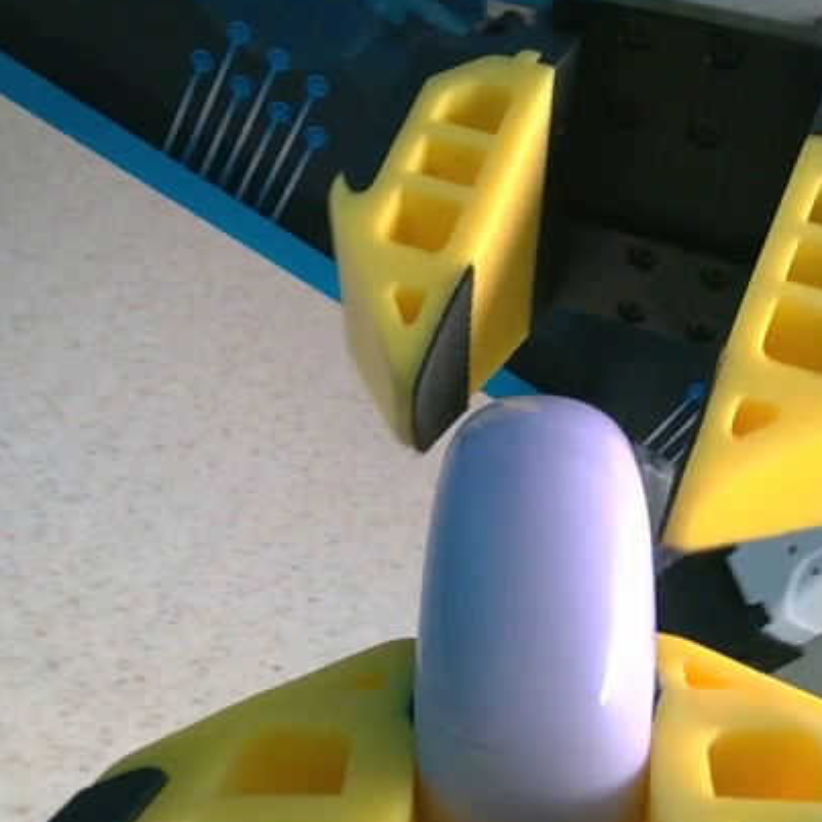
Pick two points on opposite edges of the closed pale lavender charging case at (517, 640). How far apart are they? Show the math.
Physical span ≈ 2.0 cm
Opposite edges: (417, 640), (655, 640)
Span in the image = 655 - 417 = 238 px
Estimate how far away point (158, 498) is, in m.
0.465
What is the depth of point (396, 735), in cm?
6.8
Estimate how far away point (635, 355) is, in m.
0.770
